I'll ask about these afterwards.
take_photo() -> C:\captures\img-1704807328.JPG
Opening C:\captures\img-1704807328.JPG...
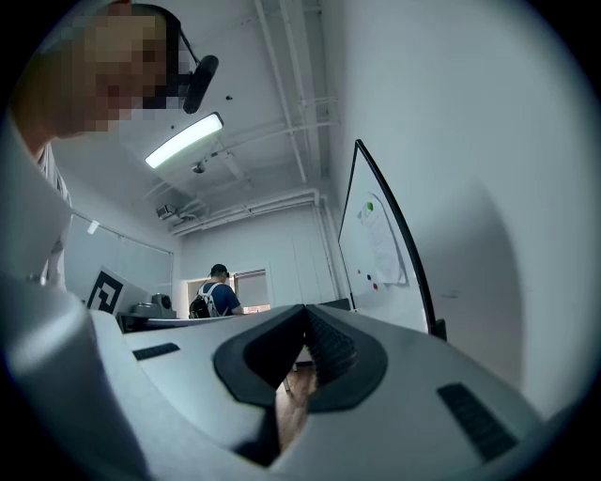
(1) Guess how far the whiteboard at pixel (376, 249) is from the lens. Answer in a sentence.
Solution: Looking through the camera, the whiteboard at pixel (376, 249) is about 51 centimeters away.
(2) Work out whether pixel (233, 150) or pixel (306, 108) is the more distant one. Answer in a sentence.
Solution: In this photo, of pixel (233, 150) and pixel (306, 108), the more distant one is pixel (233, 150).
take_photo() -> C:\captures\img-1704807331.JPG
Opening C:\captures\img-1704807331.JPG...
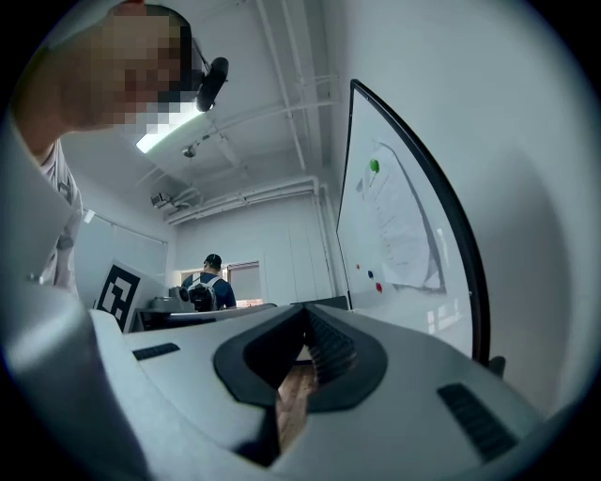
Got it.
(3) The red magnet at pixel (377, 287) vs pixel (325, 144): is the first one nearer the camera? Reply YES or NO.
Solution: YES
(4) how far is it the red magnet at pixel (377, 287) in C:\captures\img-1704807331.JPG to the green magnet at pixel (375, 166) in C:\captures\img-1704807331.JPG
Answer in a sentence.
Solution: The direct distance between the red magnet at pixel (377, 287) in C:\captures\img-1704807331.JPG and the green magnet at pixel (375, 166) in C:\captures\img-1704807331.JPG works out to 37 centimeters.
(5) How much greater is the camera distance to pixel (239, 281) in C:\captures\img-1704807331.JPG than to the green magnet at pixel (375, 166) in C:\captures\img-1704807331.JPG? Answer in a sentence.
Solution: How much farther pixel (239, 281) in C:\captures\img-1704807331.JPG is than the green magnet at pixel (375, 166) in C:\captures\img-1704807331.JPG from the camera: 214 centimeters.
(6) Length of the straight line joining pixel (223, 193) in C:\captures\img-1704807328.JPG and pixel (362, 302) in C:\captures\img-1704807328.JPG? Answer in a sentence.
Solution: The 3D distance between pixel (223, 193) in C:\captures\img-1704807328.JPG and pixel (362, 302) in C:\captures\img-1704807328.JPG comes to 330 centimeters.
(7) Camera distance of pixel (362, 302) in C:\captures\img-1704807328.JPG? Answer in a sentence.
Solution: The distance from the camera to pixel (362, 302) in C:\captures\img-1704807328.JPG is 95 centimeters.
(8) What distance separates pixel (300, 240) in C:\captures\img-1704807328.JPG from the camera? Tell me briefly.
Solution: The camera depth at pixel (300, 240) in C:\captures\img-1704807328.JPG is 256 centimeters.
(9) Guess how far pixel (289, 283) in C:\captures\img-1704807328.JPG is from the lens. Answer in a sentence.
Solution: Along the camera's viewing axis, pixel (289, 283) in C:\captures\img-1704807328.JPG is 240 centimeters out.
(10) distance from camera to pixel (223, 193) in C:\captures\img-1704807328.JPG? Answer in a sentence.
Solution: The z-distance from the camera to pixel (223, 193) in C:\captures\img-1704807328.JPG is 288 centimeters.
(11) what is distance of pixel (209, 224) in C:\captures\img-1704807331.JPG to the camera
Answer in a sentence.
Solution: The range from the camera to pixel (209, 224) in C:\captures\img-1704807331.JPG is 270 centimeters.
